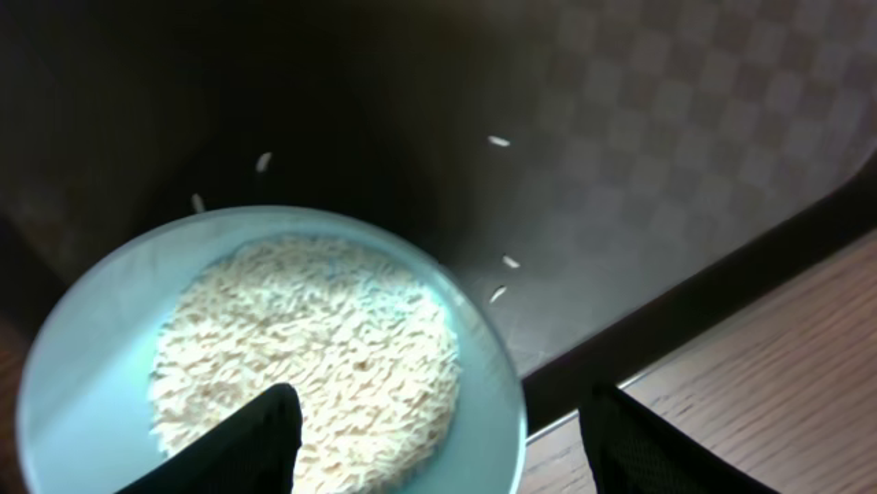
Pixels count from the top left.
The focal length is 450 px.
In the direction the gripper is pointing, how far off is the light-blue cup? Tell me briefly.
The light-blue cup is 0.8 cm ahead.
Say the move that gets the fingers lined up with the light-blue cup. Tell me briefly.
Translate 8.9 cm to the left and 2.1 cm down.
